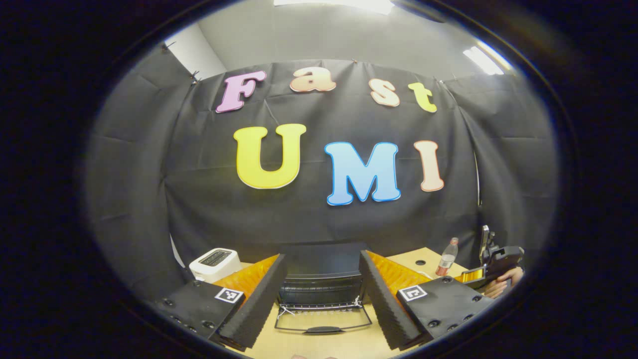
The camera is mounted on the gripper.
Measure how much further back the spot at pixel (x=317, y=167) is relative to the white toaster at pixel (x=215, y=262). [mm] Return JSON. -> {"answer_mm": 275}
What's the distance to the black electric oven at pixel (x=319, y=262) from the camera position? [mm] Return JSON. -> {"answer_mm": 452}
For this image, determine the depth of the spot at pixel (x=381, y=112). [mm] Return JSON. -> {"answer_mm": 735}
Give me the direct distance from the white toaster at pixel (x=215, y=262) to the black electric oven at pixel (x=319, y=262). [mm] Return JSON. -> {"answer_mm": 394}
